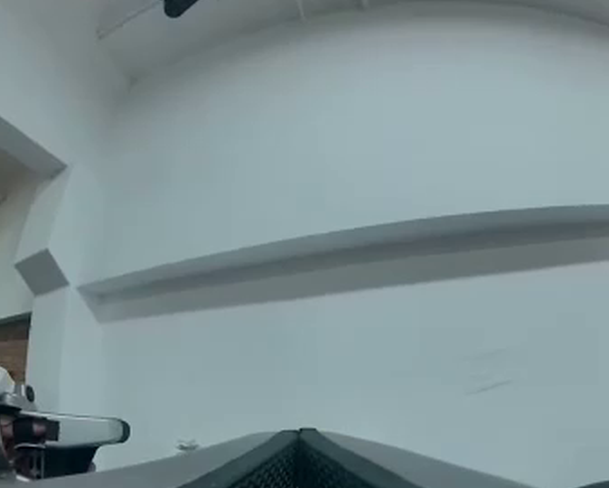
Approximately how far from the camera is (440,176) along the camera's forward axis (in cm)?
86.7

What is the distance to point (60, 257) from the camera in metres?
0.996

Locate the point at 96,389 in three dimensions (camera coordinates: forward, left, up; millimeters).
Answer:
(958, 976, -636)

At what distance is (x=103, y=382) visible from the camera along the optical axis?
98.3cm

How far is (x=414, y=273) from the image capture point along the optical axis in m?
0.903

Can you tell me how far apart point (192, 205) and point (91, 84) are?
1.303m

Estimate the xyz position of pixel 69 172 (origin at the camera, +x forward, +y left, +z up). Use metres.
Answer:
(1.152, 1.188, 0.416)

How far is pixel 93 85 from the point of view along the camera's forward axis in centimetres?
140.8

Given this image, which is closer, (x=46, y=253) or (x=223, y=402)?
(x=223, y=402)

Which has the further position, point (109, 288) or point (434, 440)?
point (109, 288)

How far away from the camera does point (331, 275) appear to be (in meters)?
0.969

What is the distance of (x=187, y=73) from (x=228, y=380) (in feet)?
5.929

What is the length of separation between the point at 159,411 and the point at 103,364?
417mm

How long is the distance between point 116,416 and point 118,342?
340mm

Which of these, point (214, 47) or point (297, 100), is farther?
point (214, 47)

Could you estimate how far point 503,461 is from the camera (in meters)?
0.559

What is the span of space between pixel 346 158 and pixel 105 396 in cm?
144.5

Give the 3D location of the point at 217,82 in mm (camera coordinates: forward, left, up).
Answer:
(1421, 469, 913)

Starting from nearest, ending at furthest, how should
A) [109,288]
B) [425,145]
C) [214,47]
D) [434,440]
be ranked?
[434,440], [425,145], [109,288], [214,47]

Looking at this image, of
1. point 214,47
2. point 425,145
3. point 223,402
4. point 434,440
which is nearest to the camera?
point 434,440

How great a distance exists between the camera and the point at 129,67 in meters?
1.682

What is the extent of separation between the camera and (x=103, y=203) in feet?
4.039

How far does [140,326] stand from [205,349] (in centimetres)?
37.6
